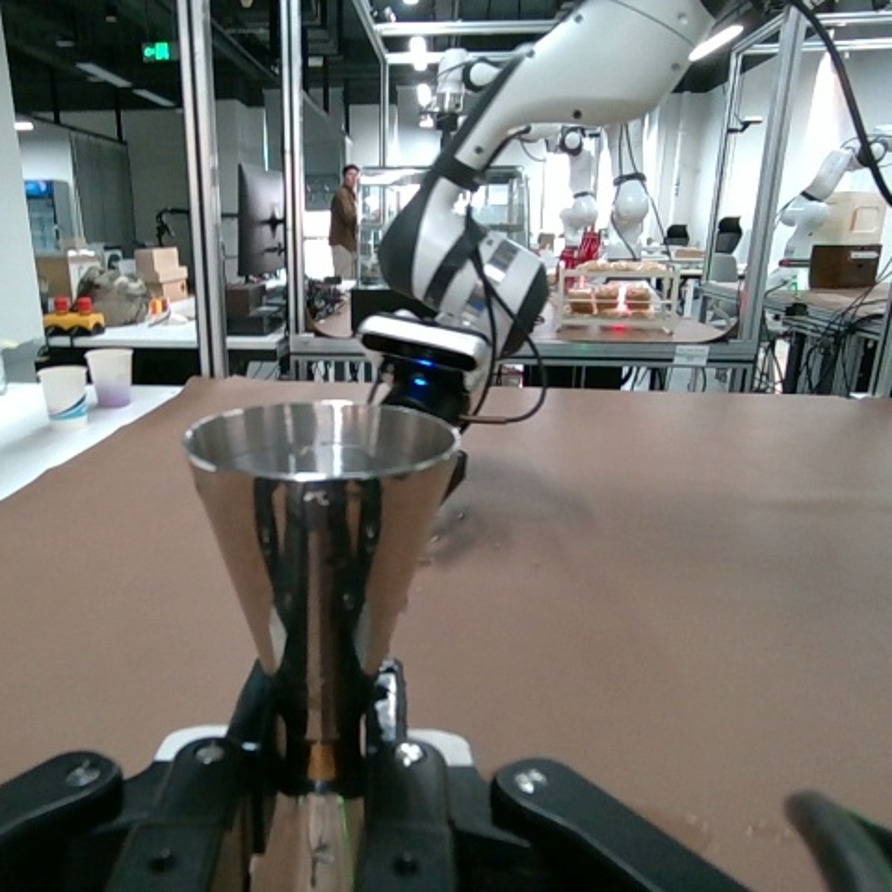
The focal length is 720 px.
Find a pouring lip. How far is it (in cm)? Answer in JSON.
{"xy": [311, 478], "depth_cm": 9.4}
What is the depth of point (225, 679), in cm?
45.3
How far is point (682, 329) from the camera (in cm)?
200.6
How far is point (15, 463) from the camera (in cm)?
89.0
